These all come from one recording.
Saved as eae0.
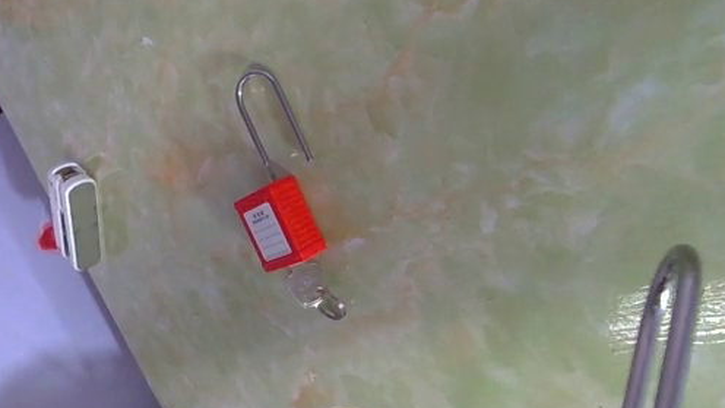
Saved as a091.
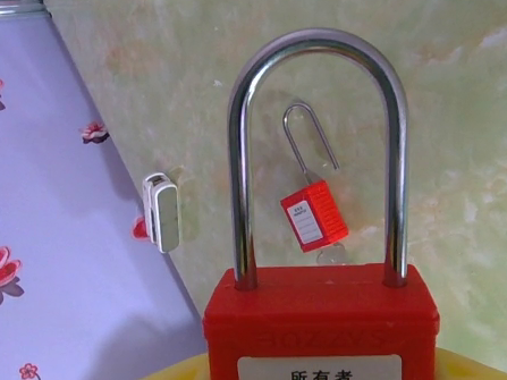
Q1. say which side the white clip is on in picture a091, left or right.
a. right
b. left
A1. b

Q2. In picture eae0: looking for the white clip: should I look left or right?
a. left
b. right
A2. a

